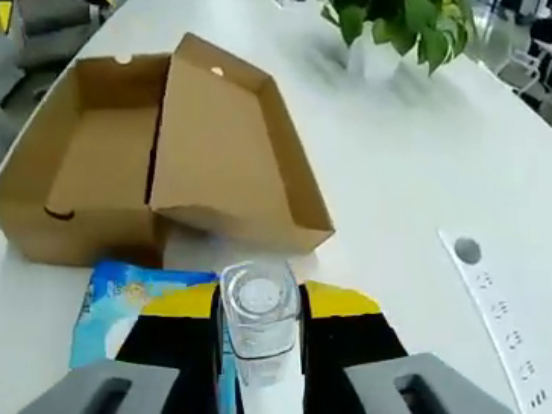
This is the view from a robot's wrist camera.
How do the white table at (411, 196) and the blue packet at (122, 310) compare, which is closer to the camera?
The blue packet

Estimate the distance from the camera to the potted plant at (393, 2).
44.6cm

From the camera, how far is pixel (254, 131)?
40.0cm

What's the depth to pixel (15, 228)?
20.8cm

Say the depth of pixel (452, 164).
44.4cm

Checking: how far is pixel (166, 310) from my camera right now?
9.2cm

